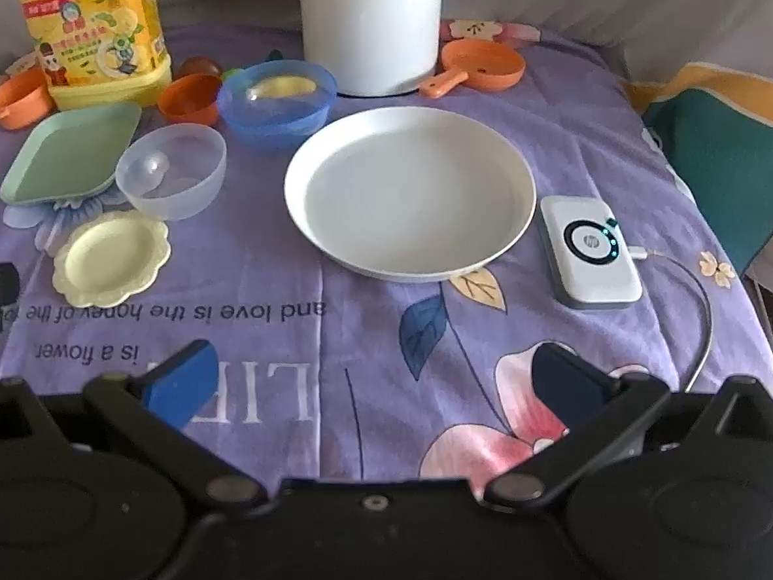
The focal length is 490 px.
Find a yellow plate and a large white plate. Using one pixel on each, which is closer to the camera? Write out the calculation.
Yellow plate: at (110, 258), depth ≈ 33.5 cm
Large white plate: at (407, 193), depth ≈ 38.1 cm
Comparison: 33.5 < 38.1
Closer: yellow plate
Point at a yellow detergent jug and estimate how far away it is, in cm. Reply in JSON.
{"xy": [87, 0], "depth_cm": 37.0}
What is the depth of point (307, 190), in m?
0.382
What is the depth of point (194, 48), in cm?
54.6
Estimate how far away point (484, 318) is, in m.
0.303
